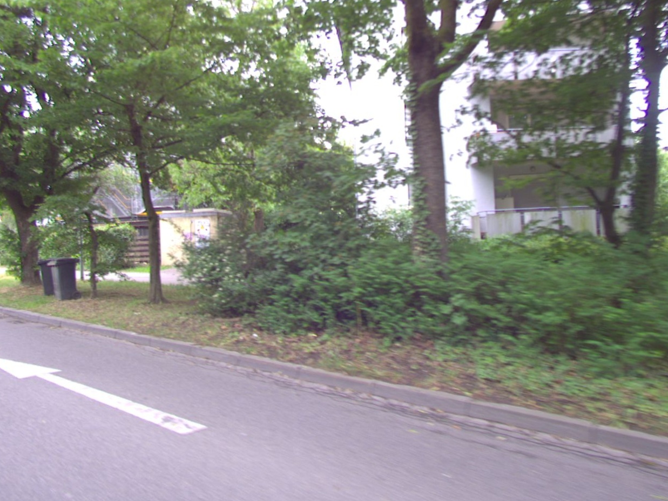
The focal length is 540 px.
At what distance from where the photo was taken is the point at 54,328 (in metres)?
9.95

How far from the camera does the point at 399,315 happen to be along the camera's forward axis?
6.15m

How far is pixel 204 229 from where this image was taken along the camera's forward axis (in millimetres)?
27013

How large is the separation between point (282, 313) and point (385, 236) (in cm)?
180

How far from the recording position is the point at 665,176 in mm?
6177

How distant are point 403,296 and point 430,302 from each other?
31 cm

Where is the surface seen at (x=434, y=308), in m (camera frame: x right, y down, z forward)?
(1.15, 0.64, 6.19)

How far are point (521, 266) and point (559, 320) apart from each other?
30.2 inches

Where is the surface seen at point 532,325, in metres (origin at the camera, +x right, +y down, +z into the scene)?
(2.02, 0.73, 5.56)

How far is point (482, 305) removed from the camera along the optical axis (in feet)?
18.6

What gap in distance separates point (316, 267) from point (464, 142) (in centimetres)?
1464

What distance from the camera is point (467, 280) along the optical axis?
19.7ft

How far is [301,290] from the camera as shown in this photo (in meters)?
7.01

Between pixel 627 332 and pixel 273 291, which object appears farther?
pixel 273 291

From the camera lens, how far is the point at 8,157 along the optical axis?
13.4m

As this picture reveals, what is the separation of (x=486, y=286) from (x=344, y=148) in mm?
2716

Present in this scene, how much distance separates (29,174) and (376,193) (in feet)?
39.2

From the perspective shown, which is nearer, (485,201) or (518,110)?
(518,110)

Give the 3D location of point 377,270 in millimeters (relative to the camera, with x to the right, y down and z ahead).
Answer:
(524, 232, 6523)

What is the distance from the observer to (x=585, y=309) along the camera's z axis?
5236 millimetres

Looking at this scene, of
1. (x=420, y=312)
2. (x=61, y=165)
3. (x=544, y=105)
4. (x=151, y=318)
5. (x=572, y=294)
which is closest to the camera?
(x=572, y=294)

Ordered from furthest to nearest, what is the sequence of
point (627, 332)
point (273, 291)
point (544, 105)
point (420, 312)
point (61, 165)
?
point (61, 165)
point (273, 291)
point (544, 105)
point (420, 312)
point (627, 332)
